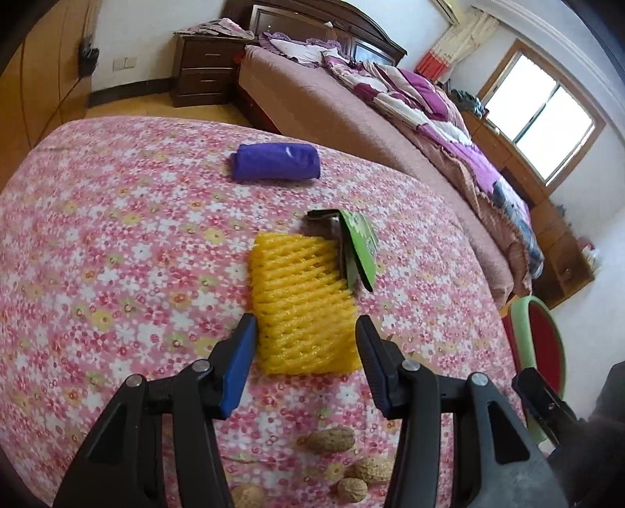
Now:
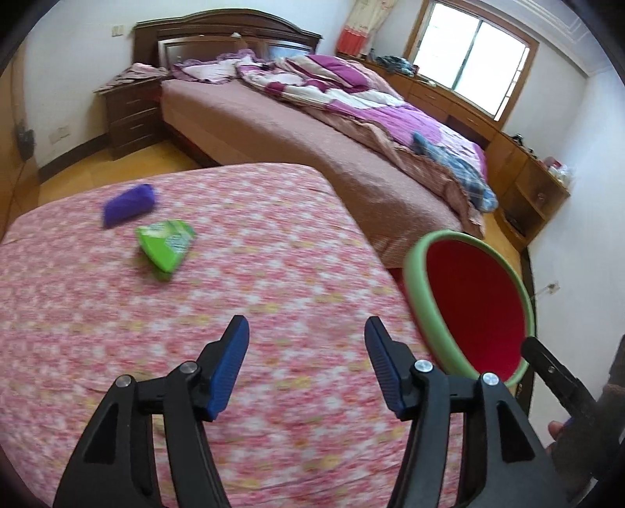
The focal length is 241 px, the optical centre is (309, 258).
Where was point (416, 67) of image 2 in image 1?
[486, 111]
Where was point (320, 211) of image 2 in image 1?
[463, 250]
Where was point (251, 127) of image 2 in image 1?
[343, 122]
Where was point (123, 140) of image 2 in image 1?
[190, 90]
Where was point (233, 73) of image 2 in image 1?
[319, 60]
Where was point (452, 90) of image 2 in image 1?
[513, 143]
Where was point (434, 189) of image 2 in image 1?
[501, 244]
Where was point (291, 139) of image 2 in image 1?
[384, 149]
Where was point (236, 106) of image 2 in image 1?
[328, 94]
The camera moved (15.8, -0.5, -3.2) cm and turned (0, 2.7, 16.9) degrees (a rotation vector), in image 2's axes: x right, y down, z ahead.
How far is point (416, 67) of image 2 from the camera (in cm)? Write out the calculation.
In image 1: (486, 111)
Lens distortion: too large to triangulate
Depth by eye ~ 221.6 cm
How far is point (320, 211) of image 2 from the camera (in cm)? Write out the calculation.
In image 1: (463, 250)
Lens distortion: too large to triangulate
Depth by eye ~ 30.3 cm
